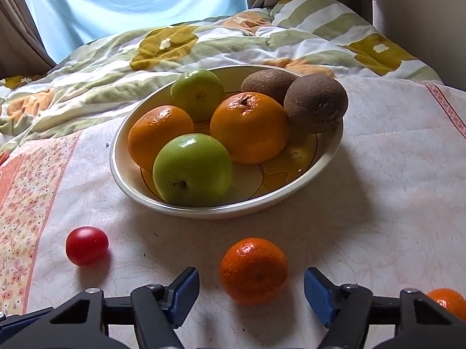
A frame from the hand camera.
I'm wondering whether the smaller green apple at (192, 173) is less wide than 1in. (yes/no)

no

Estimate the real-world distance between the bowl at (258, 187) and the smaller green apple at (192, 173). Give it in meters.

around 0.060m

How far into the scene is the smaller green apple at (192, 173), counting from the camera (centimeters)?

around 17.3cm

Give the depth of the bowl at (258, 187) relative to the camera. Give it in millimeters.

around 213mm

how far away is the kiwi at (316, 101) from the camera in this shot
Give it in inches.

around 7.2in

